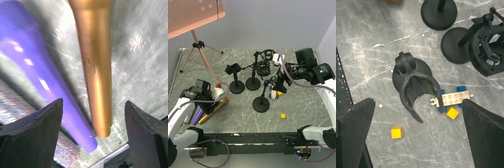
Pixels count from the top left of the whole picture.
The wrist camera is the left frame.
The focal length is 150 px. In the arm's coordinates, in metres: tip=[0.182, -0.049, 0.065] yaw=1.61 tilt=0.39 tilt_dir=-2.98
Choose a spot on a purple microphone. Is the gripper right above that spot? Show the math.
Purple microphone: at (32, 70)
Spot straight below the gripper: (96, 87)
Offset right in the image ~ -0.070 m
Offset up in the image ~ 0.020 m
Image right, in the arm's axes = (cos(yaw), sin(yaw)) = (cos(1.61), sin(1.61)) = (-0.039, 0.999)
Image up, in the arm's axes = (-sin(yaw), cos(yaw)) = (-0.999, -0.039)
Move = offset right * image right + offset up * image up = -0.070 * (-0.039, 0.999) + 0.020 * (-0.999, -0.039) = (-0.017, -0.071) m
Target = tip + move = (0.182, -0.049) + (-0.017, -0.071) = (0.165, -0.120) m
Length of the move = sqrt((-0.017)**2 + (-0.071)**2) = 0.073 m
Lined up (within 0.02 m)? 0.073 >= 0.02, so no
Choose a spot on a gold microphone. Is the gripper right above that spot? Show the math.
Gold microphone: at (95, 52)
Spot straight below the gripper: (96, 87)
Offset right in the image ~ 0.000 m
Offset up in the image ~ 0.042 m
Image right, in the arm's axes = (cos(yaw), sin(yaw)) = (cos(1.61), sin(1.61)) = (-0.039, 0.999)
Image up, in the arm's axes = (-sin(yaw), cos(yaw)) = (-0.999, -0.039)
Move = offset right * image right + offset up * image up = 0.000 * (-0.039, 0.999) + 0.042 * (-0.999, -0.039) = (-0.042, -0.002) m
Target = tip + move = (0.182, -0.049) + (-0.042, -0.002) = (0.140, -0.051) m
Length of the move = sqrt((-0.042)**2 + (-0.002)**2) = 0.042 m
Lined up (within 0.02 m)? 0.042 >= 0.02, so no
